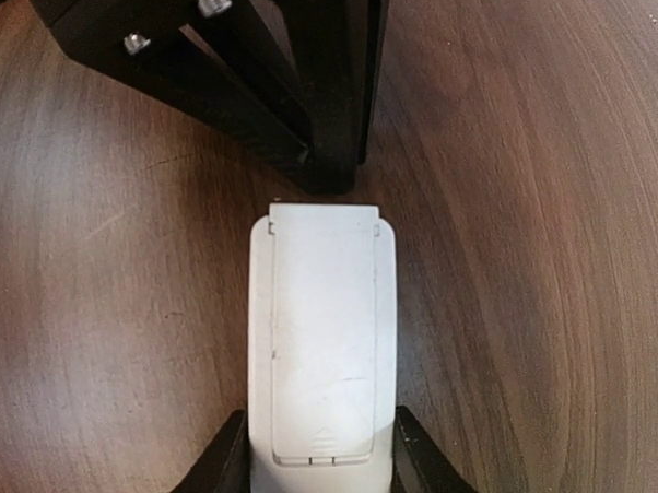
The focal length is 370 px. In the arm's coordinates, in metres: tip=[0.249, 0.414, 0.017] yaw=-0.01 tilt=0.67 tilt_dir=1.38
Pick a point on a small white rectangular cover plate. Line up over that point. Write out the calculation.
Small white rectangular cover plate: at (321, 348)
Going straight down, the gripper lands at: (319, 426)
Gap right in the picture ≈ -0.001 m
Gap up in the picture ≈ 0.024 m
Picture right, in the arm's axes = (cos(yaw), sin(yaw)) = (cos(-0.01), sin(-0.01)) = (1.000, -0.010)
Picture up, in the arm's axes = (-sin(yaw), cos(yaw)) = (0.010, 1.000)
Move = gap right × picture right + gap up × picture up = -0.001 × (1.000, -0.010) + 0.024 × (0.010, 1.000) = (-0.001, 0.024) m
Target = tip + move = (0.249, 0.414) + (-0.001, 0.024) = (0.248, 0.438) m
Length of the move = √((-0.001)² + 0.024²) = 0.024 m
Lined up before the move (within 0.02 m)? 0.024 ≥ 0.02, so no
